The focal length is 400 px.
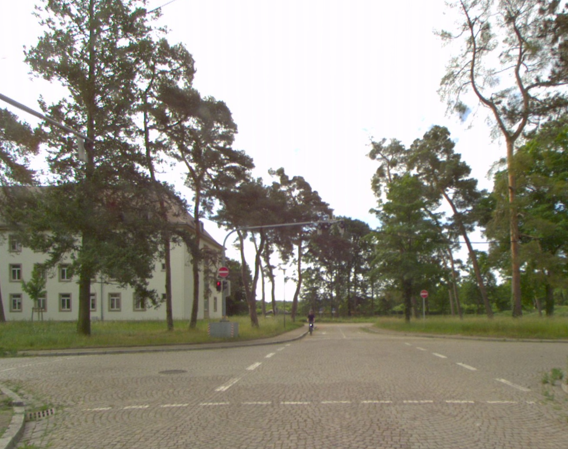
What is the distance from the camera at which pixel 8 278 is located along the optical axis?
50.3 meters

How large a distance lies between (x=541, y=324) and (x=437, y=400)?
20.6m

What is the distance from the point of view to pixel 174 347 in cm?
1930

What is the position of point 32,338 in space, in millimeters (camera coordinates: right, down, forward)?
(-11875, 5495, 19619)

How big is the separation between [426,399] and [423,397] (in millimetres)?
172

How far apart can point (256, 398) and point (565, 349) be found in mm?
15611

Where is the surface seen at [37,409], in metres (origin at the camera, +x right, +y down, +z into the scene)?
(-4.76, 3.58, 7.67)

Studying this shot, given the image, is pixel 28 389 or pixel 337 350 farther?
pixel 337 350

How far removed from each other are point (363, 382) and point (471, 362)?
215 inches

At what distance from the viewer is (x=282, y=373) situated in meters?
10.6

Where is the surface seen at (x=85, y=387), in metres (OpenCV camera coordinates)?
(-4.77, 3.92, 9.55)

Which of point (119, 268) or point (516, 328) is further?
point (516, 328)

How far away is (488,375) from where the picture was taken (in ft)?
31.2

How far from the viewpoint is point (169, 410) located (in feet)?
22.8

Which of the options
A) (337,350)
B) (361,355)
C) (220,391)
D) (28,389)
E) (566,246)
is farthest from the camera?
(566,246)

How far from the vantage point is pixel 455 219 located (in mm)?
35208

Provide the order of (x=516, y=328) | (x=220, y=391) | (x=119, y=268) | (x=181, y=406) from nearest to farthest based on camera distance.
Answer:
(x=181, y=406)
(x=220, y=391)
(x=119, y=268)
(x=516, y=328)

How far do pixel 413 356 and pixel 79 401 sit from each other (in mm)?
10946

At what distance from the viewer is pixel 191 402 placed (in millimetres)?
7421

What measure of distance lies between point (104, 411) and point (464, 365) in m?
10.0

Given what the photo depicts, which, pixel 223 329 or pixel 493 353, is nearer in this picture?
pixel 493 353

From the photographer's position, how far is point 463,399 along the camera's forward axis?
674 centimetres

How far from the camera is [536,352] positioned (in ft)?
48.3
